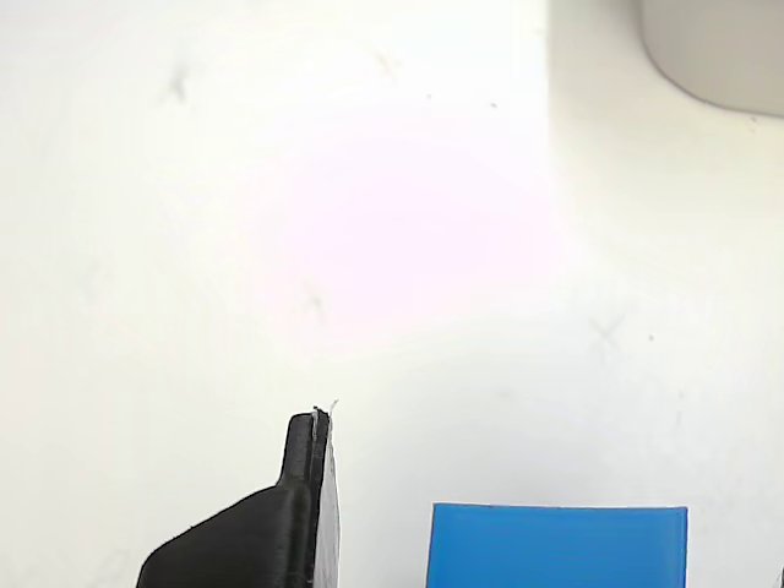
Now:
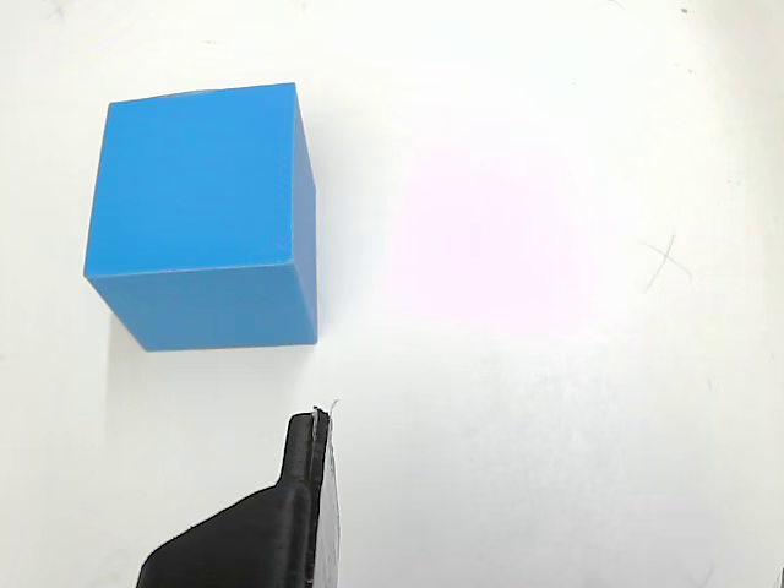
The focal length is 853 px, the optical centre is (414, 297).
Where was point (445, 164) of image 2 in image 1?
[722, 564]
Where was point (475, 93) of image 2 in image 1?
[755, 480]
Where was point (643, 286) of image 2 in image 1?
out of view
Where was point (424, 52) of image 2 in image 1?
[710, 425]
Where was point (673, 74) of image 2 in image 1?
out of view
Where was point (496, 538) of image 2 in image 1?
out of view
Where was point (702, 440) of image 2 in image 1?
out of view
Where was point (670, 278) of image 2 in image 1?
out of view
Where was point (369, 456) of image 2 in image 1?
out of view
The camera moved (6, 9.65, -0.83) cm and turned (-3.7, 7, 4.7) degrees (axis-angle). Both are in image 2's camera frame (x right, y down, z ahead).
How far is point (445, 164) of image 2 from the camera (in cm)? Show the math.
Match in image 1: (722, 564)
Lens distortion: too large to triangulate
Depth ≈ 24.6 cm
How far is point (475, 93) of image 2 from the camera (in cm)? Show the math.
Match in image 1: (755, 480)
Lens distortion: too large to triangulate
Depth ≈ 25.6 cm
